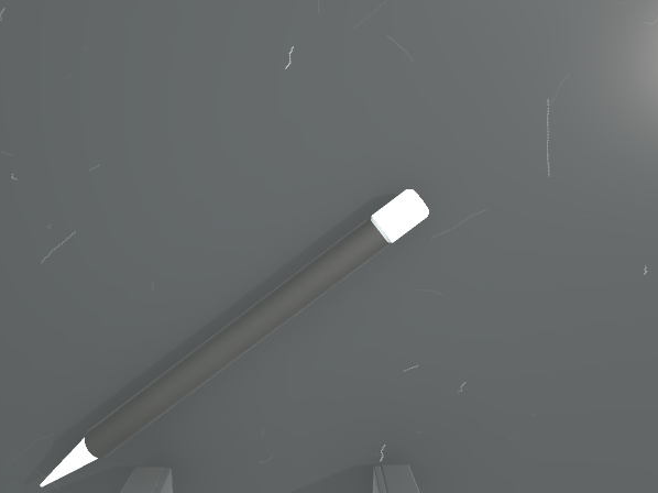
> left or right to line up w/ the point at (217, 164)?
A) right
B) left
B
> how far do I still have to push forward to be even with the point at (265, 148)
0.5 centimeters.
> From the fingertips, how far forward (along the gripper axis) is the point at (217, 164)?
0.6 centimeters.
